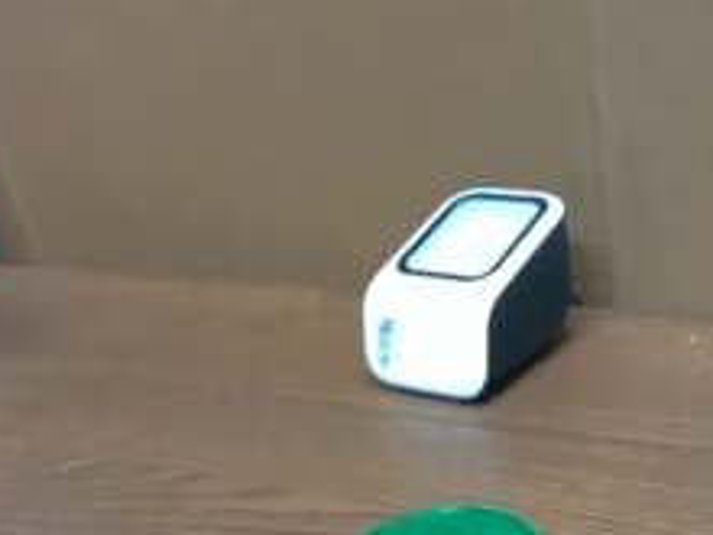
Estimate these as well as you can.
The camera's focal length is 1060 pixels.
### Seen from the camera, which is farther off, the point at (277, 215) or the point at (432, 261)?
point at (277, 215)

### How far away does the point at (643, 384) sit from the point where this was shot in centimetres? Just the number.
57.6

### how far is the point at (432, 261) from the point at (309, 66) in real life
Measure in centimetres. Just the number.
22.8

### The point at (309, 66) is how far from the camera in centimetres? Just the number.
78.8

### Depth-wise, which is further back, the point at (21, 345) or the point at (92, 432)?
point at (21, 345)

